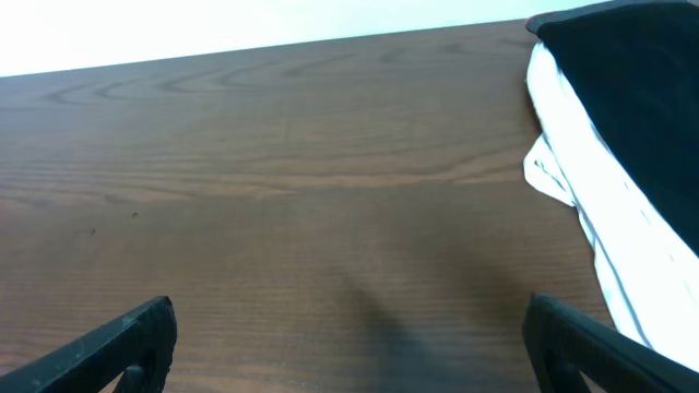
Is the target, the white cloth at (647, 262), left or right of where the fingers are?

Right

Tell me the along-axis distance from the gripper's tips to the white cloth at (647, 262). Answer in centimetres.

About 11.4 centimetres

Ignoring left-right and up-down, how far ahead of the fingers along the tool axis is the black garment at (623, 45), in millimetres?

About 321 millimetres

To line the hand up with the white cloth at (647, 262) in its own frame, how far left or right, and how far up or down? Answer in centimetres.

Right: 19.0 centimetres, then down: 6.0 centimetres

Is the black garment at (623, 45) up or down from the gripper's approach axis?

Up

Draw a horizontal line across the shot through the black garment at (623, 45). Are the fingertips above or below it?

Below

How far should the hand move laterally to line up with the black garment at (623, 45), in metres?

Right: 0.281 metres

